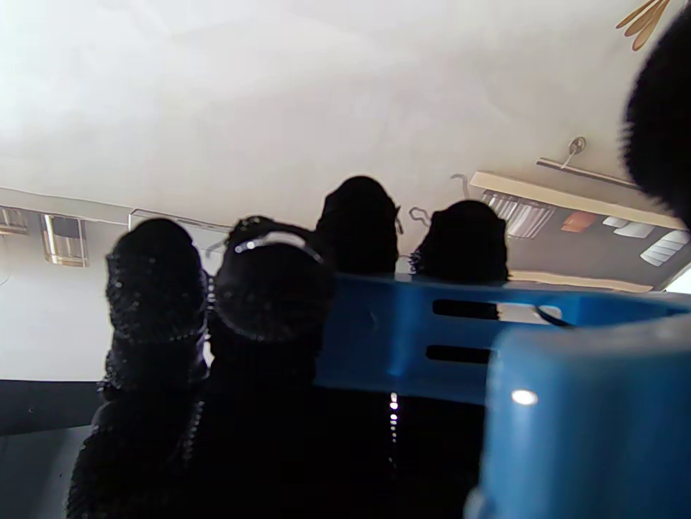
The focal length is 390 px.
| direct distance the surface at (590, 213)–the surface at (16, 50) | 98.3 centimetres |
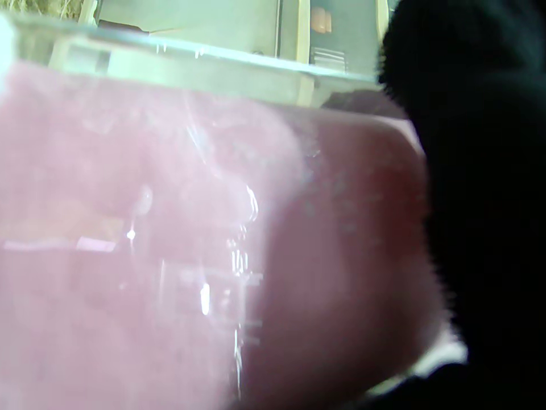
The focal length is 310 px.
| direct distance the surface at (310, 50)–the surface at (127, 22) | 41.0 centimetres |
